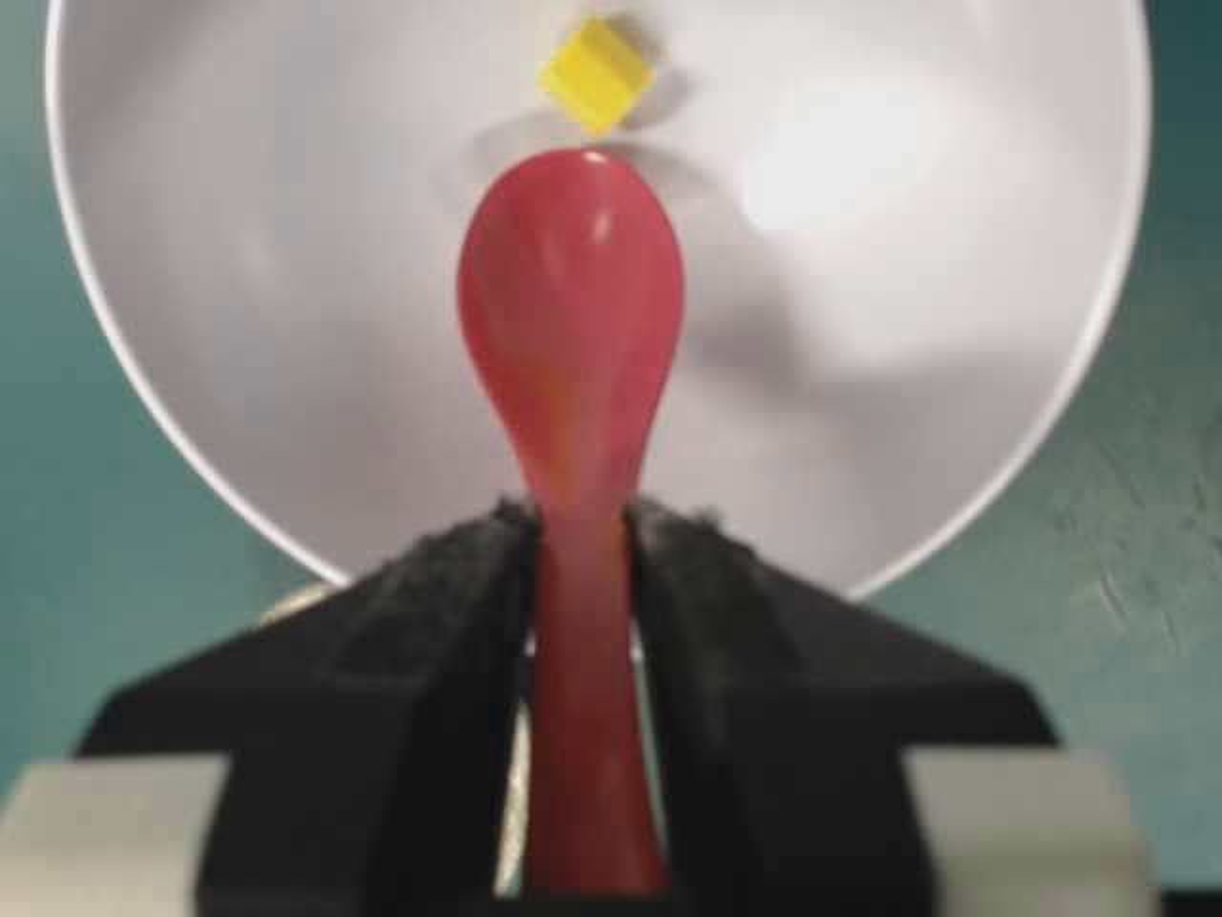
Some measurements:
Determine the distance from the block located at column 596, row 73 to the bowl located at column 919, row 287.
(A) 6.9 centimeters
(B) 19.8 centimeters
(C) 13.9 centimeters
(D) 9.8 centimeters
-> A
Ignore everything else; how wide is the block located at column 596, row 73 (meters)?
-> 0.016 meters
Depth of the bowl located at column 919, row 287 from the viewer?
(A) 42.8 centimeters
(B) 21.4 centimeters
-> B
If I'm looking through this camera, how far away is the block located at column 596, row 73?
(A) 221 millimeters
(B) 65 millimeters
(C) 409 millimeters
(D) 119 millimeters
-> A
